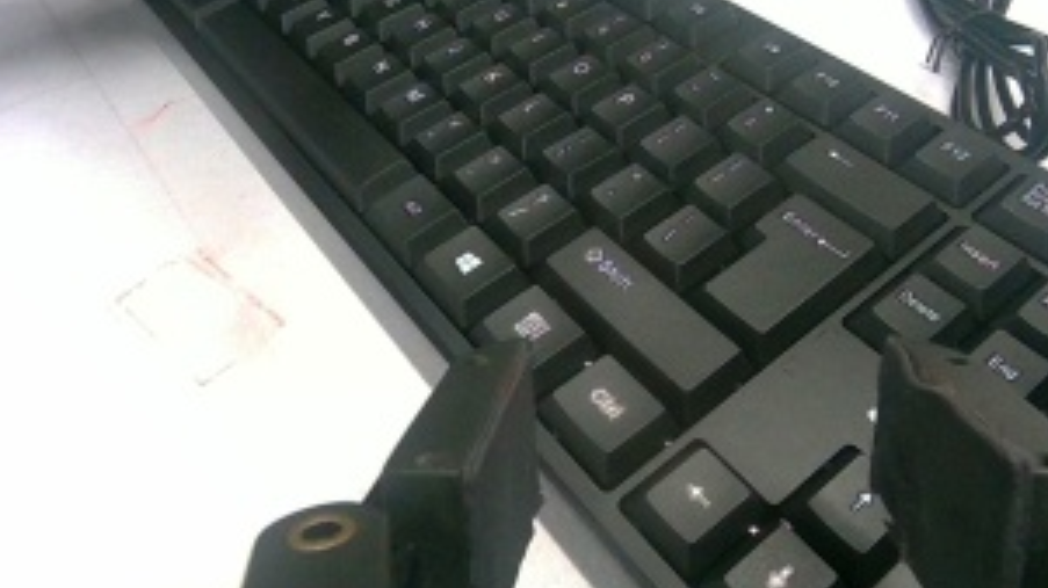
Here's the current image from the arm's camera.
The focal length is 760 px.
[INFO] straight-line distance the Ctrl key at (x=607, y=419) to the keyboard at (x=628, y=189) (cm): 5.8
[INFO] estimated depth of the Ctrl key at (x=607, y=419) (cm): 13.7
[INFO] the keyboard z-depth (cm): 16.9
